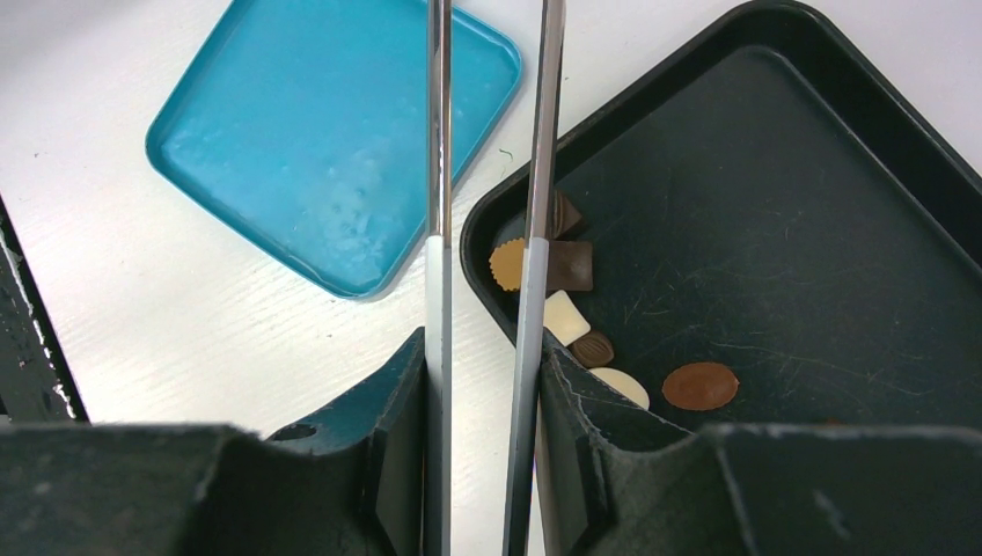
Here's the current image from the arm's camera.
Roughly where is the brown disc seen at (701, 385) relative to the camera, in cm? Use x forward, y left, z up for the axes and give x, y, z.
(26.0, -11.1, -5.5)
